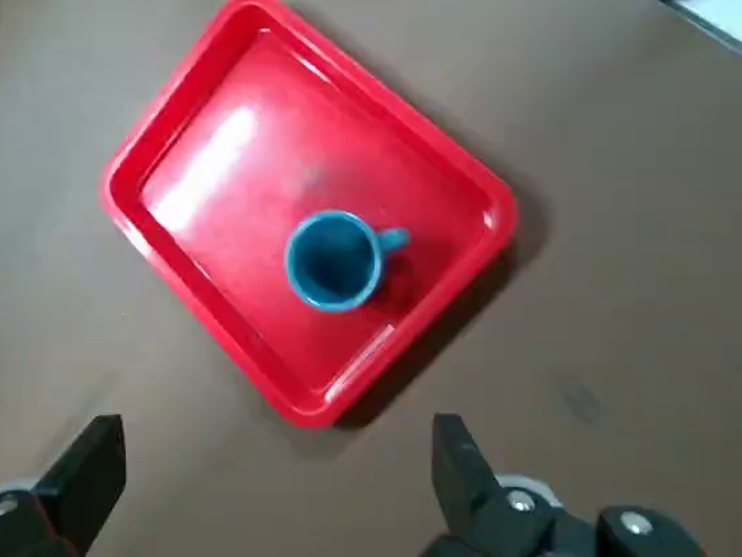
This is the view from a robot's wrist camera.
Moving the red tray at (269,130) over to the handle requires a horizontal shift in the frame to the right.
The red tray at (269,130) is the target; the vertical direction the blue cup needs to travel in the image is up.
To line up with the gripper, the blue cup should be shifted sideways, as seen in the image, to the left.
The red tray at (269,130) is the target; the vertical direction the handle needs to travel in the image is up.
